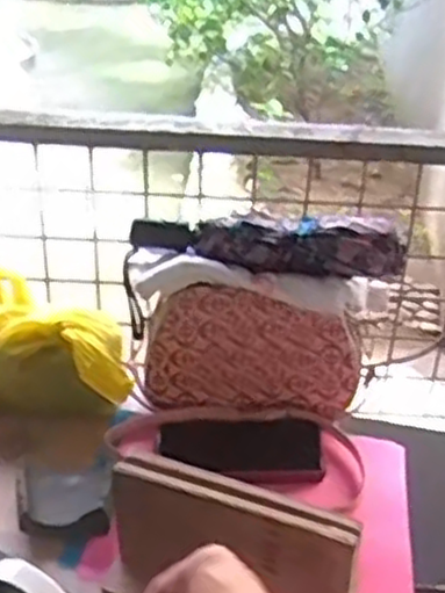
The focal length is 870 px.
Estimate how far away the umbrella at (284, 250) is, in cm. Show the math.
Edges: (130, 238), (406, 250)
Physical span ~ 27.0 cm
Span in pixels = sqrt((406 - 130)**2 + (250 - 238)**2) = 276 px
Depth = focal length * physical span / span in pixels = 870 * 27.0 / 276 = 85.1 cm
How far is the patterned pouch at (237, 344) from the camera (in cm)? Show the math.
Edges: (146, 345), (360, 357)
Physical span ~ 22.4 cm
Span in pixels = sqrt((360 - 146)**2 + (357 - 345)**2) = 214 px
Depth = focal length * physical span / span in pixels = 870 * 22.4 / 214 = 91.1 cm
